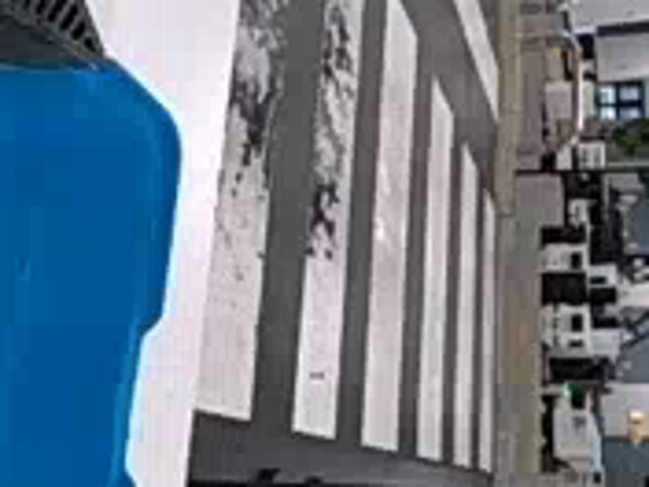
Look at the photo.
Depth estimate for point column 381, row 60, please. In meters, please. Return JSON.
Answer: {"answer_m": 3.757}
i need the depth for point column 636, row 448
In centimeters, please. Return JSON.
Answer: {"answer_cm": 704.4}
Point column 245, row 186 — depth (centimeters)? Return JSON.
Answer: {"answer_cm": 240.4}
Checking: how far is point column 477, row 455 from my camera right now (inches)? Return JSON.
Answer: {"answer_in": 217.2}
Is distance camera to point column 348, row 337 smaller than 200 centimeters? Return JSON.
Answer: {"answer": false}
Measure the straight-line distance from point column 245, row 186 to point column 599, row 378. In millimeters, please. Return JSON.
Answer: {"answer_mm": 5732}
